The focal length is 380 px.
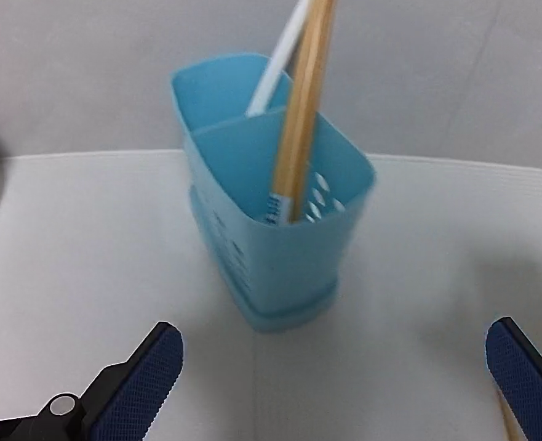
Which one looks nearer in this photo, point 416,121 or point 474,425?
point 474,425

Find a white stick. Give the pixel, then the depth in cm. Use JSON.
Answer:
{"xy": [298, 15], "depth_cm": 22.0}

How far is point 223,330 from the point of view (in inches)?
10.22

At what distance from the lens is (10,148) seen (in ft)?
1.180

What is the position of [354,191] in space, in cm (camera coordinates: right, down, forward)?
(4.4, -1.6, 20.1)

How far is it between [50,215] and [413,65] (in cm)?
35.8

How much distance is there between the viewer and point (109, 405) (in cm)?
7.1

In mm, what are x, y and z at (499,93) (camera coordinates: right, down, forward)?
(215, -125, 302)

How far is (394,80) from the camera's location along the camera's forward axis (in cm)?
30.5

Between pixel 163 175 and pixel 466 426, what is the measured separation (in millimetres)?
331

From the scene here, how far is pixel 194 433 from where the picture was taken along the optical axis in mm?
213

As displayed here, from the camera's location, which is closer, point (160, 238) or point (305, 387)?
point (305, 387)

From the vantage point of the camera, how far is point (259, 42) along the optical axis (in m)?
0.283

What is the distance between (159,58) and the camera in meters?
0.293

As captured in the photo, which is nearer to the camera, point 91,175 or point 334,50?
point 334,50

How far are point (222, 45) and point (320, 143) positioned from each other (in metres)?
0.138

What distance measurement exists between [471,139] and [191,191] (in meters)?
0.285

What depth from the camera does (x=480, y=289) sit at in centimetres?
28.0
